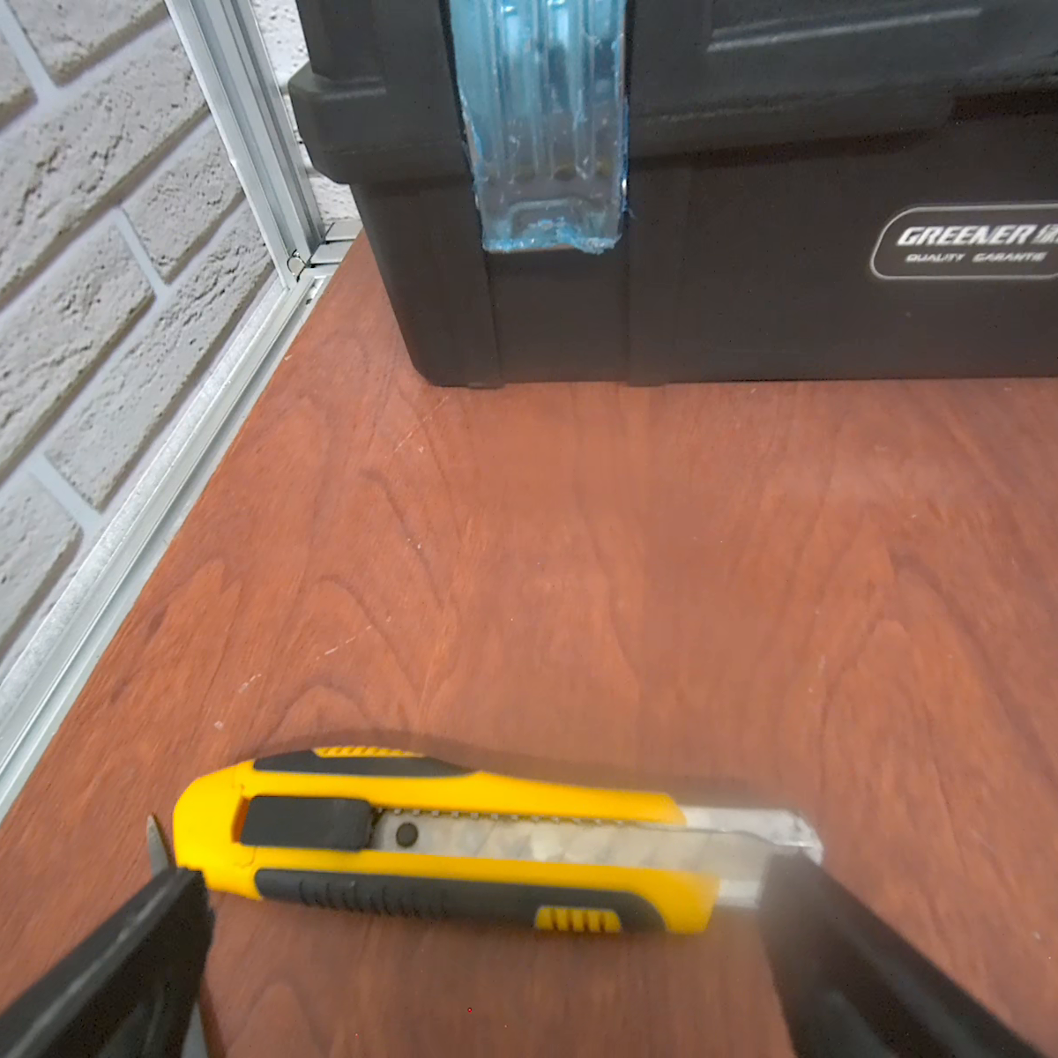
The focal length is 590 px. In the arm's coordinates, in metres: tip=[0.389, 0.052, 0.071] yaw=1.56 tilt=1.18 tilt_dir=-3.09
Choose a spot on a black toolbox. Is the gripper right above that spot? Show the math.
Black toolbox: pixel (849, 229)
Going straight down, the gripper lands at: (527, 927)
Error right in the image ≈ 0.113 m
Error up in the image ≈ 0.163 m
Image right, in the arm's axes = (cos(yaw), sin(yaw)) = (cos(1.56), sin(1.56)) = (0.011, 1.000)
Image up, in the arm's axes = (-sin(yaw), cos(yaw)) = (-1.000, 0.011)
Move = error right * image right + error up * image up = 0.113 * (0.011, 1.000) + 0.163 * (-1.000, 0.011) = (-0.162, 0.115) m
Target = tip + move = (0.389, 0.052) + (-0.162, 0.115) = (0.227, 0.167) m
Length of the move = sqrt((-0.162)^2 + 0.115^2) = 0.199 m
Lined up (within 0.02 m)? 0.199 >= 0.02, so no
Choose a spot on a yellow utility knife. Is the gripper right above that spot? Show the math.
Yellow utility knife: pixel (465, 838)
Going straight down, the gripper lands at: (527, 927)
Error right in the image ≈ -0.014 m
Error up in the image ≈ 0.017 m
Image right, in the arm's axes = (cos(yaw), sin(yaw)) = (cos(1.56), sin(1.56)) = (0.011, 1.000)
Image up, in the arm's axes = (-sin(yaw), cos(yaw)) = (-1.000, 0.011)
Move = error right * image right + error up * image up = -0.014 * (0.011, 1.000) + 0.017 * (-1.000, 0.011) = (-0.017, -0.014) m
Target = tip + move = (0.389, 0.052) + (-0.017, -0.014) = (0.372, 0.038) m
Length of the move = sqrt((-0.017)^2 + (-0.014)^2) = 0.022 m
Lined up (within 0.02 m)? 0.022 >= 0.02, so no
